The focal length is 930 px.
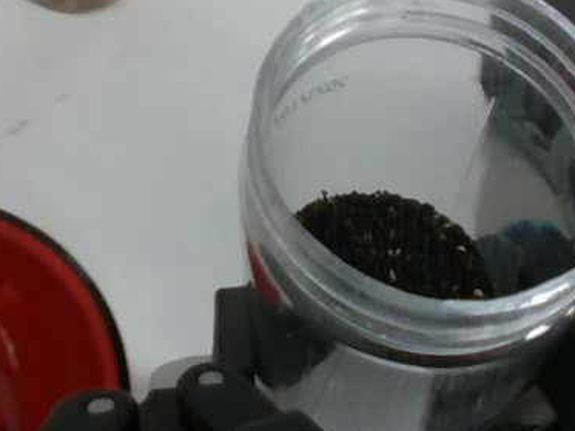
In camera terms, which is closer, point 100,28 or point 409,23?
point 409,23

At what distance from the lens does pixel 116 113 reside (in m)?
0.43

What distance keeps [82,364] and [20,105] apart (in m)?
0.15

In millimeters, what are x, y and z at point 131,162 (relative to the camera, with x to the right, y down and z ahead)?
(-71, -24, 423)

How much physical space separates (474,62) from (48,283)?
0.19 metres

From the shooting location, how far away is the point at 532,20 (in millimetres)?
186

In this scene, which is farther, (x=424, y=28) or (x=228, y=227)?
(x=228, y=227)

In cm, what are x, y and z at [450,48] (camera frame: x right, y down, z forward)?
(3.3, -3.4, 19.4)

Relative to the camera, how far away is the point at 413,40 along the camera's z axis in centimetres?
19.3

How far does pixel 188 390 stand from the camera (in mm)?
142

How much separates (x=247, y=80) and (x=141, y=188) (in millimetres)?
83

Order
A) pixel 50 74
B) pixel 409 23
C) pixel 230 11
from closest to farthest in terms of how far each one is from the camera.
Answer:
pixel 409 23, pixel 50 74, pixel 230 11

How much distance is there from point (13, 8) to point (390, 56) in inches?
12.01

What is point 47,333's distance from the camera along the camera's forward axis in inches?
13.30

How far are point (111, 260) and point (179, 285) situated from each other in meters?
0.03

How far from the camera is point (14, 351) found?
1.154 feet

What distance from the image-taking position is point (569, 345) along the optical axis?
165 mm

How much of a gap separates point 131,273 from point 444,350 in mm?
259

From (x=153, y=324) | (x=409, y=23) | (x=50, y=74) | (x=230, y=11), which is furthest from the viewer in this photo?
(x=230, y=11)

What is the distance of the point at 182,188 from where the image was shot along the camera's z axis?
0.42 metres

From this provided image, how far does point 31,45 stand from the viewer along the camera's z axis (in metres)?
0.44

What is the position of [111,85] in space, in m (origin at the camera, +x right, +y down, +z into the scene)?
(-0.084, -0.062, 0.440)

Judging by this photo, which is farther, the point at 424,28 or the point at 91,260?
the point at 91,260
